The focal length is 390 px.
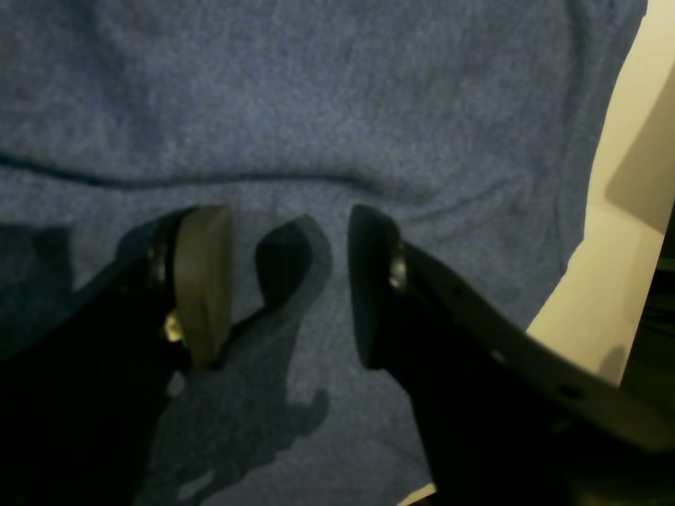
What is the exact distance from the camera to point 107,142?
3.69 inches

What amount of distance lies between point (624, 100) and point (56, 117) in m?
0.28

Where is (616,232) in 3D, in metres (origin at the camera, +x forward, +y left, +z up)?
(0.283, -0.194, 0.014)

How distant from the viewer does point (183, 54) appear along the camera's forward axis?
3.92 inches

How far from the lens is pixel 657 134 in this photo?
11.12 inches

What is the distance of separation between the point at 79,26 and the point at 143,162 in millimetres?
33

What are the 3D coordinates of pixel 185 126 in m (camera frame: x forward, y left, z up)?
(0.102, 0.041, 0.034)

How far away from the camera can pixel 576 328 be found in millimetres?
282

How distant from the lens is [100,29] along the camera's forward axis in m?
0.09

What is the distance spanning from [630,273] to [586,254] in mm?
106

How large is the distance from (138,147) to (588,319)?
0.32 m

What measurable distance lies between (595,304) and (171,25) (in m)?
0.32

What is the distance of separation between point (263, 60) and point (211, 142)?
29 mm

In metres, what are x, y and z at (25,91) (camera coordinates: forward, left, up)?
(0.083, 0.072, 0.037)

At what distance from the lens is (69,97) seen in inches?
3.49

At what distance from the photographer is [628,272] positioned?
32.2 cm

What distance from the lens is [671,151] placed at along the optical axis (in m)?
0.31

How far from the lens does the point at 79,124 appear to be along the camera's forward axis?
0.296ft
